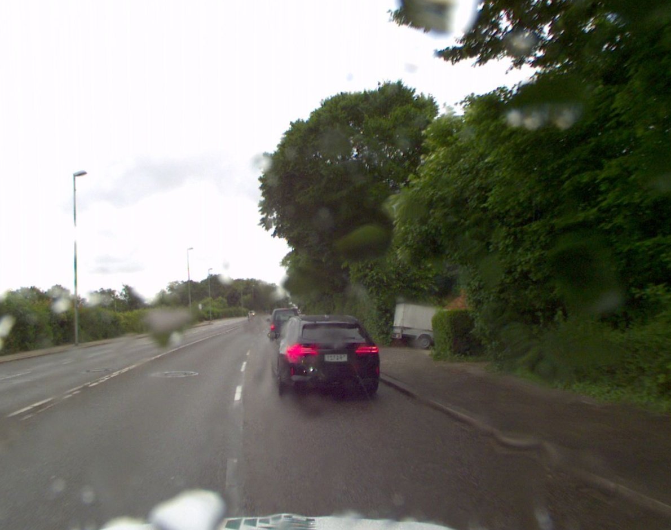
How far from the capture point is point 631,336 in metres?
7.94

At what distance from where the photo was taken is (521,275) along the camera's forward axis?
10564 millimetres

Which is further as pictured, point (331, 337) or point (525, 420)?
point (331, 337)

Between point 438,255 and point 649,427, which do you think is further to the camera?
point 438,255

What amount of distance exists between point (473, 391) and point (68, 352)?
22072 millimetres

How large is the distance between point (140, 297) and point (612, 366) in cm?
6102

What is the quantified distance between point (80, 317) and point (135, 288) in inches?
1113

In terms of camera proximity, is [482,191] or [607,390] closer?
[607,390]

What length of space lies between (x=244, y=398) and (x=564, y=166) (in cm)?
640

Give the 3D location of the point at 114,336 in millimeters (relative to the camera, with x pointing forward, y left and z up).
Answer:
(41335, 17705, -5622)

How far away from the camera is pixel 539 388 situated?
9394mm

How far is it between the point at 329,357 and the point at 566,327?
151 inches

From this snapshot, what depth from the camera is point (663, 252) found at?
831cm

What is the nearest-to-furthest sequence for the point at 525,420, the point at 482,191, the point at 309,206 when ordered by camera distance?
1. the point at 525,420
2. the point at 482,191
3. the point at 309,206

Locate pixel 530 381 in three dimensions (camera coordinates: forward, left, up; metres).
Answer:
(10.05, -3.36, -2.07)

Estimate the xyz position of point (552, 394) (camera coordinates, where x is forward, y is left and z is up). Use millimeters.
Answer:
(8720, -3240, -1981)

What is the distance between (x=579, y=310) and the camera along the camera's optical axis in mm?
9509

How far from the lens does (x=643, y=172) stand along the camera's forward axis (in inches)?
340

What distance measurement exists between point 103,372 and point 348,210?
16000 millimetres

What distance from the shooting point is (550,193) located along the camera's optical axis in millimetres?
9184

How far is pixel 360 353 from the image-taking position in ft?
30.5

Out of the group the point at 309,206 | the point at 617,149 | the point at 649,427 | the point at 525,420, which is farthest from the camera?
the point at 309,206

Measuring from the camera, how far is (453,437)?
22.3ft
